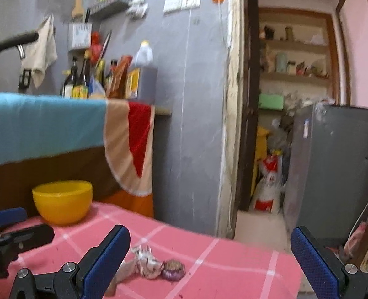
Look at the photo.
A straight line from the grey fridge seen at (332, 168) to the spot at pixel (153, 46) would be 104 cm long.
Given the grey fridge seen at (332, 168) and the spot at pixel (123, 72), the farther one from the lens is the grey fridge seen at (332, 168).
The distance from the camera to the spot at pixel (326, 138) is 78 cm.
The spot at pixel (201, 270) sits 22 cm from the camera.
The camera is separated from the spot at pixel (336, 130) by 76 cm.
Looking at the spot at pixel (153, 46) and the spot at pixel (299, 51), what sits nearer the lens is the spot at pixel (153, 46).
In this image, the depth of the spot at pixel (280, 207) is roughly 141 cm.
